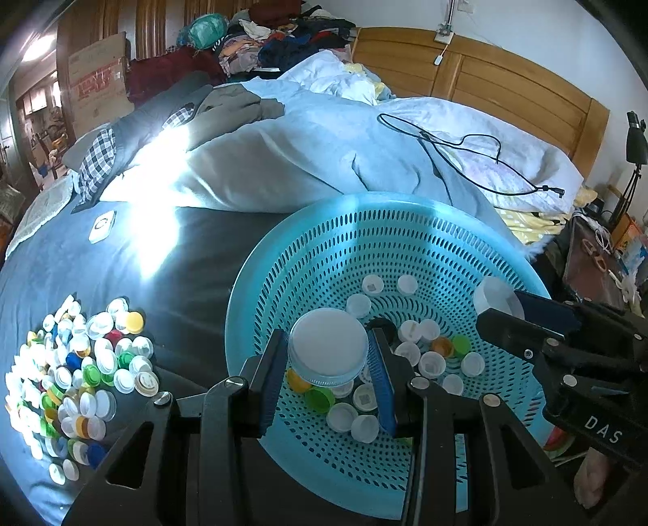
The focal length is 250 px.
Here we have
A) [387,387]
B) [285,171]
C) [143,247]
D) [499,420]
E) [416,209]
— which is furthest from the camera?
[285,171]

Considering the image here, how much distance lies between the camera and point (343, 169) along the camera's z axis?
0.412 metres

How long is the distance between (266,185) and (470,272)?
1.280ft

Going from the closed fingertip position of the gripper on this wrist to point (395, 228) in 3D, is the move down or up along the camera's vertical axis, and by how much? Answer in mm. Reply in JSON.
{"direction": "up", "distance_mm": 99}

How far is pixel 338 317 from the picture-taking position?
0.123m

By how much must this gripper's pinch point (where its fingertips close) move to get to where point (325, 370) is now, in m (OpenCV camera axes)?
(0.000, 0.008, -0.026)

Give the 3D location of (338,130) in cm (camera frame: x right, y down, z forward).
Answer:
(3.1, -32.5, 49.7)

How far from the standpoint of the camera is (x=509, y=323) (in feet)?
0.325

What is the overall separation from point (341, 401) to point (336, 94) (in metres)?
0.993

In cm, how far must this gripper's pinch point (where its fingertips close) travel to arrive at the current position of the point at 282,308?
14.3

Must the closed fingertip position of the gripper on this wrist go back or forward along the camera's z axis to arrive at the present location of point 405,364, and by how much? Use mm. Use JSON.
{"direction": "back", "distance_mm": 41}

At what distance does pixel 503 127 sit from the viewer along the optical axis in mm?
539

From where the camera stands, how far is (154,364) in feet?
0.785

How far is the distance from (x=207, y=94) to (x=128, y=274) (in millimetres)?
709

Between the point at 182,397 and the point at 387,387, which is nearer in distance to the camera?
the point at 387,387

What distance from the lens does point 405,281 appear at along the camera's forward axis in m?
0.347

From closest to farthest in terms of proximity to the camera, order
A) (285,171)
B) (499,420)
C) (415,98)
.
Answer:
(499,420)
(285,171)
(415,98)

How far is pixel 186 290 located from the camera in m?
0.325

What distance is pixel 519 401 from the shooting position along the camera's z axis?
0.610 ft

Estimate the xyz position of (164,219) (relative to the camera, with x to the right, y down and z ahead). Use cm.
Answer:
(-33.5, -11.5, 43.3)

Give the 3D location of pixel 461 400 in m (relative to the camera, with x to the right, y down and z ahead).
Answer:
(0.048, 0.044, 0.070)

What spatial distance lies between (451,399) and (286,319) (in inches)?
8.74

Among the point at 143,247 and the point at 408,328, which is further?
the point at 143,247

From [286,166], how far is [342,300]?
30.1cm

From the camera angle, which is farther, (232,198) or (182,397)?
(232,198)

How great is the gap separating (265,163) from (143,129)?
46.8 centimetres

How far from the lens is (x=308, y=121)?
0.540 m
